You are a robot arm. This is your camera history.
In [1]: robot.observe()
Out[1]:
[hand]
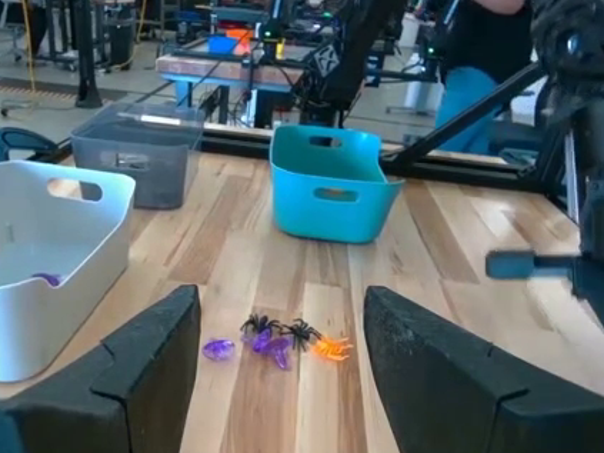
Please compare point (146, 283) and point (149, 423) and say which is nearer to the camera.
point (149, 423)
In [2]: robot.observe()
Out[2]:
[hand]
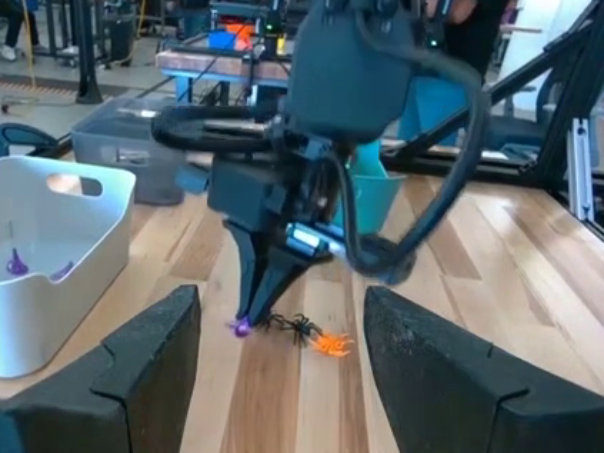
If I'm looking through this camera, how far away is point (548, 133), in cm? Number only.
73.3
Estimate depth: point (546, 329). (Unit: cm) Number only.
42.5
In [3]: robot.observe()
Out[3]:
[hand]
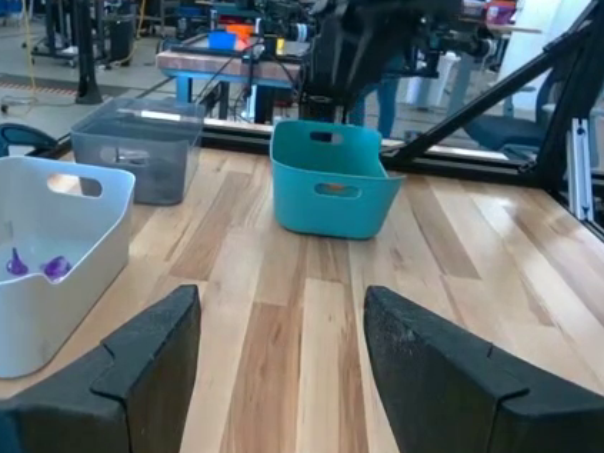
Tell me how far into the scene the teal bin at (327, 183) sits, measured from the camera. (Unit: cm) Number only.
49.5
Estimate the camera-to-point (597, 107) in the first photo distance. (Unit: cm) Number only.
35.3
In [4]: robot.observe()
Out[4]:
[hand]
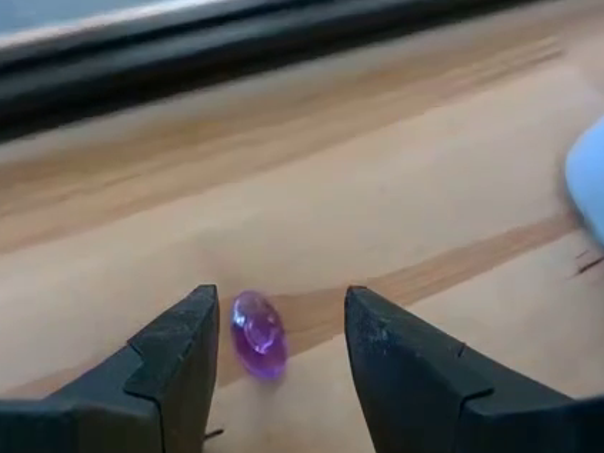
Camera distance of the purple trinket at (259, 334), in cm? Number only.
12.8
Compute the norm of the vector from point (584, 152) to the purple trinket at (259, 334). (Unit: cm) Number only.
12.9
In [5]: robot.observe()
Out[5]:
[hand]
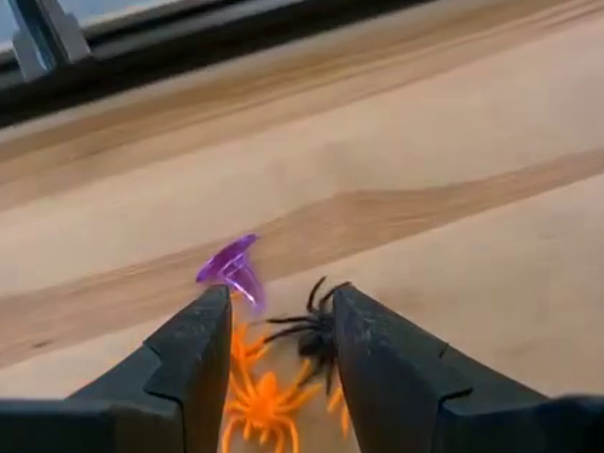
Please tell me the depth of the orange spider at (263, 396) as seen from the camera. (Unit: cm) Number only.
13.8
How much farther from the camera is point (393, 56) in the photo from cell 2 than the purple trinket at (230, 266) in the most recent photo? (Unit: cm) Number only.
7.4
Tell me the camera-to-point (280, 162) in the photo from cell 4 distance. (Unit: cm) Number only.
15.7
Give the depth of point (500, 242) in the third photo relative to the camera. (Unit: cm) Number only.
57.6
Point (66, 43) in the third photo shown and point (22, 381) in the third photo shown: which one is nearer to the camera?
point (22, 381) in the third photo shown
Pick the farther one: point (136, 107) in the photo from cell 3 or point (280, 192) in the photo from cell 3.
point (136, 107) in the photo from cell 3
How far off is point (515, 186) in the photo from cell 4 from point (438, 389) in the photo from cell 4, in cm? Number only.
12.6
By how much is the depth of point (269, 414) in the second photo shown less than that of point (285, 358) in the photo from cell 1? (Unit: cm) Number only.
5.3
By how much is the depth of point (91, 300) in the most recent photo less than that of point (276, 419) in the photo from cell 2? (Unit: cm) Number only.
14.2
